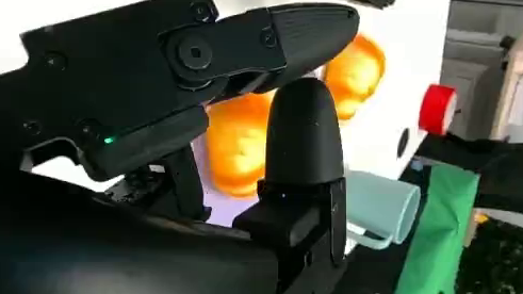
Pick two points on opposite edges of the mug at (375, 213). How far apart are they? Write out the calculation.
Physical size ≈ 9.1 cm
Edges: (368, 246), (385, 177)
Size in pixels = √((385 - 368)² + (246 - 177)²) = 71 px
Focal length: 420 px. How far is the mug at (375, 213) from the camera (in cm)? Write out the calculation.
Depth = focal length · physical size / size in pixels = 420 · 9.1 / 71 = 53.8 cm
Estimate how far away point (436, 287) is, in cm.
106.1
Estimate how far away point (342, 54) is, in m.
0.425
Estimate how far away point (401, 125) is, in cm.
73.3
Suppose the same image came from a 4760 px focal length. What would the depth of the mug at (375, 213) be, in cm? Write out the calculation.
Depth = focal length · physical size / size in pixels = 4760 · 9.1 / 71 = 610.1 cm
